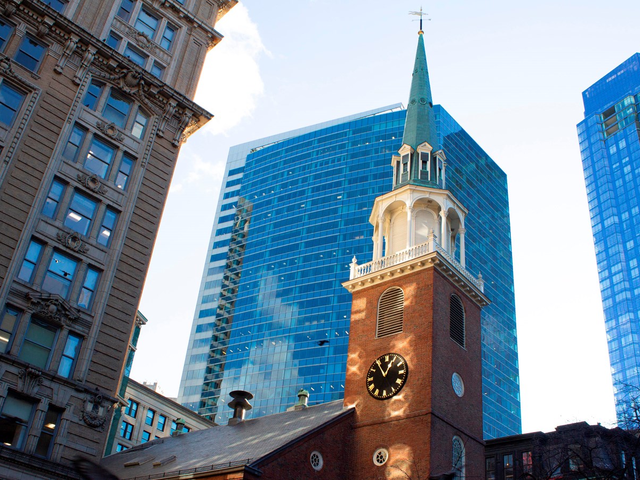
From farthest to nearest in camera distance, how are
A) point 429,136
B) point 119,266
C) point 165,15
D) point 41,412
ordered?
point 429,136, point 165,15, point 119,266, point 41,412

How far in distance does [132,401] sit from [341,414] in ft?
136

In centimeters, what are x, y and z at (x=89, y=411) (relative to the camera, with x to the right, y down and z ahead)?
(-886, 661, 2635)

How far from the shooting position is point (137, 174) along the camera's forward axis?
105ft

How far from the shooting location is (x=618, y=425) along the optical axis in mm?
20616

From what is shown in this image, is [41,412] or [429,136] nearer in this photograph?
[41,412]

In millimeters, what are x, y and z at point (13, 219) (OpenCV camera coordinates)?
(-12039, -806, 26861)

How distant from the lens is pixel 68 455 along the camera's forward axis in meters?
25.2

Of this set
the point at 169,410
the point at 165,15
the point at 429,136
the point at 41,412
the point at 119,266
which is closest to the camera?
the point at 41,412

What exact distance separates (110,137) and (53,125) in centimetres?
262

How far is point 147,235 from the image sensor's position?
31.2 m

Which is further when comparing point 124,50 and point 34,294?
point 124,50

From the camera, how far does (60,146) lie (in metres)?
29.5

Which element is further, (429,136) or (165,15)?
(429,136)

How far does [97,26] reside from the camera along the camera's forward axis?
33.5 meters

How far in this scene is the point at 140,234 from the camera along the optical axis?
30.9 meters

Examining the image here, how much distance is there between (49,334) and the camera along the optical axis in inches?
1041

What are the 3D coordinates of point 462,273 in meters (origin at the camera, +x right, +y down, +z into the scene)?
(7.61, 1.81, 36.65)

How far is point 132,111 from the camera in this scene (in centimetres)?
3312

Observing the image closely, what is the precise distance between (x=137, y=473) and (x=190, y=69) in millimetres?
20701

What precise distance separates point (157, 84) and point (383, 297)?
51.7 feet

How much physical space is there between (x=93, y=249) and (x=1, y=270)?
13.1 feet

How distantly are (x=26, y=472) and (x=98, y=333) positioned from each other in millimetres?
5939
